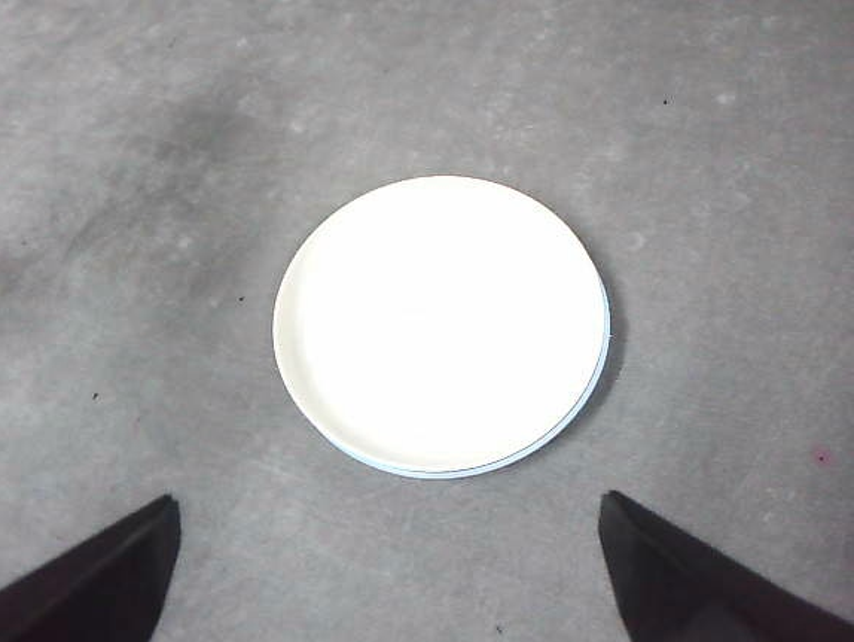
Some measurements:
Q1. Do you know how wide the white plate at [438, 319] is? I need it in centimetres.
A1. 20.3 centimetres.

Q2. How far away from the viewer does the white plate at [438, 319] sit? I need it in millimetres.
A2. 440 millimetres.

